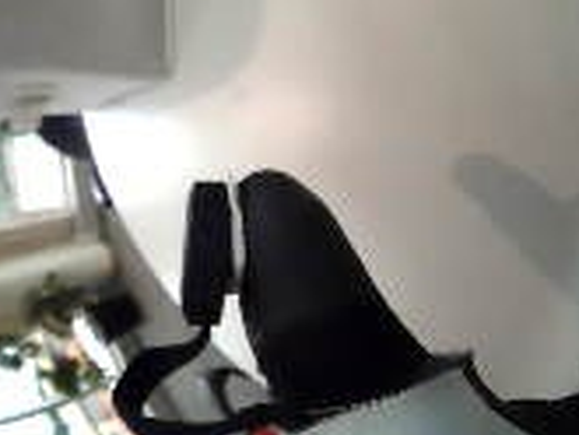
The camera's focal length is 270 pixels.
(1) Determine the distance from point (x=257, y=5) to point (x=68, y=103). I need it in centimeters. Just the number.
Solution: 19.0
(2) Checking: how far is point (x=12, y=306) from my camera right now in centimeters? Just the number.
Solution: 108.9
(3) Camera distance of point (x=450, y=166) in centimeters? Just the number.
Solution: 11.5
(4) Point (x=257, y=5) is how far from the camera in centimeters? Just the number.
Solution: 12.2
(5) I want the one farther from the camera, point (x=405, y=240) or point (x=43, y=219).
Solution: point (x=43, y=219)
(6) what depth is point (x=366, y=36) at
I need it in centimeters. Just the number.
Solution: 10.9
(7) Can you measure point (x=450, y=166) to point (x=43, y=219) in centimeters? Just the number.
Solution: 208.6
